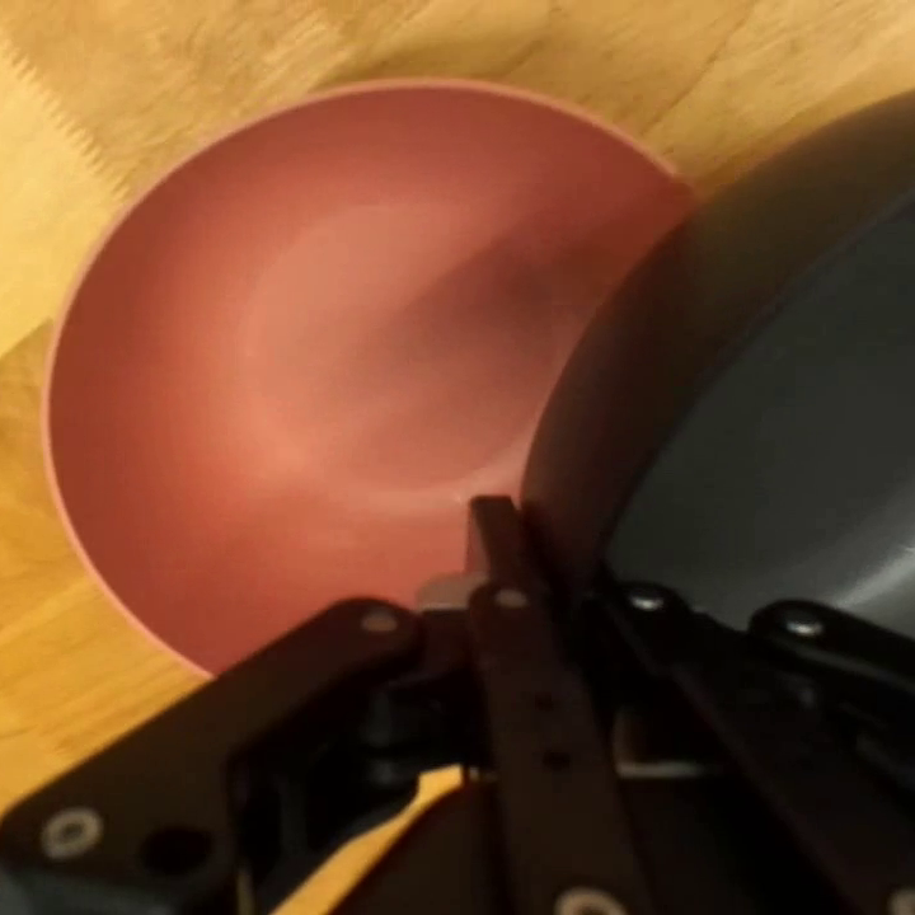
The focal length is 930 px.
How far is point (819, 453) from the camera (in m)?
0.194
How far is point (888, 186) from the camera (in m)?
0.108
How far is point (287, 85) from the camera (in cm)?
25.0
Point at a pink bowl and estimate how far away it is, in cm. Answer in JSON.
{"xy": [345, 284], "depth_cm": 26.8}
